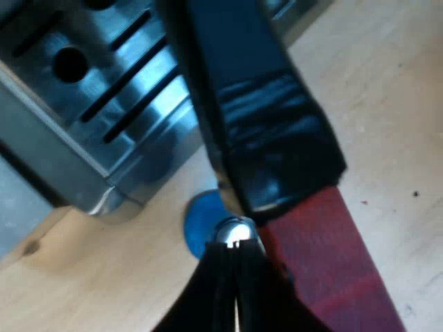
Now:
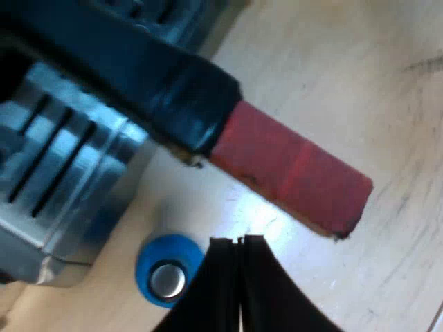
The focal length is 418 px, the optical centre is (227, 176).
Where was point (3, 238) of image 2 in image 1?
[67, 159]
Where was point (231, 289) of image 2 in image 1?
on the gripper
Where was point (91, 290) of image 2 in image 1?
[131, 232]
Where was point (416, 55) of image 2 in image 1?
out of view
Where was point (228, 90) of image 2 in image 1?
moved
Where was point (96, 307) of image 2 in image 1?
[133, 250]
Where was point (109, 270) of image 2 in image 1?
[153, 215]
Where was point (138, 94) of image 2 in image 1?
moved
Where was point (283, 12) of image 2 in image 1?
out of view
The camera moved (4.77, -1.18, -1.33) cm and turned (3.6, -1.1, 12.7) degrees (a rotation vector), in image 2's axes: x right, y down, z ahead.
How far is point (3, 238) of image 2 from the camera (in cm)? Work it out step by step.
In image 1: (67, 159)
Lens distortion: small
Without the rotation = (67, 159) rotated by (-3.6, 1.1, -12.7) degrees = (79, 220)
Shift in x = 79 - 3 = 76 px
Pixels from centre = 79 - 227 = -148 px
Depth = (focal length · move right - pixels from centre · move ahead) / shift = (418 · 4.77 - (-148) · (-1.33)) / 76 = (1993.86 - 196.84) / 76 = 1797.02 / 76 = 23.6 cm
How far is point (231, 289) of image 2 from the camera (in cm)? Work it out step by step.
In image 1: it moves with the camera, so can't triangulate
Estimated depth ≈ 9.2 cm
